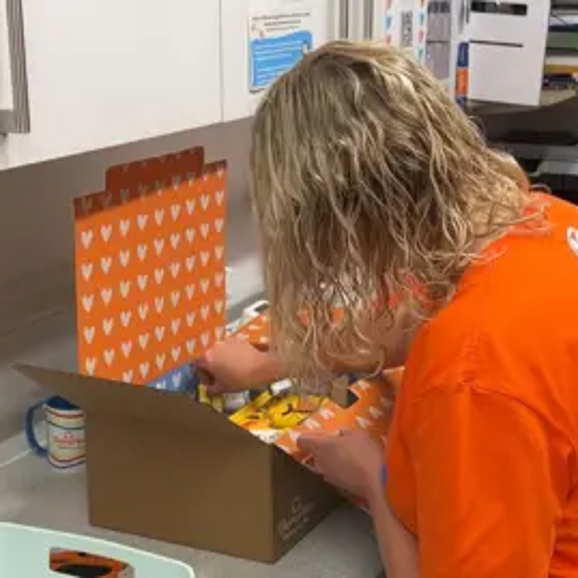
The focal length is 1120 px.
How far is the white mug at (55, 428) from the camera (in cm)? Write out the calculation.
Edge pixels: (58, 395), (58, 468)
Real span: about 10.1 cm
Span in the image = 468 - 395 = 73 px
Depth = focal length * real span / span in the image = 1120 * 10.1 / 73 = 155.0 cm
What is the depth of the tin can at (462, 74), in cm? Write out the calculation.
Edge pixels: (463, 41), (460, 104)
Real span: about 13.3 cm
Span in the image = sqrt((463 - 460)^2 + (104 - 41)^2) = 63 px
Depth = focal length * real span / span in the image = 1120 * 13.3 / 63 = 236.4 cm
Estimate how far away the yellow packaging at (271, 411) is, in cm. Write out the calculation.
Edge pixels: (230, 418), (322, 399)
Real span: about 12.7 cm
Span in the image = sqrt((322 - 230)^2 + (418 - 399)^2) = 94 px
Depth = focal length * real span / span in the image = 1120 * 12.7 / 94 = 151.3 cm
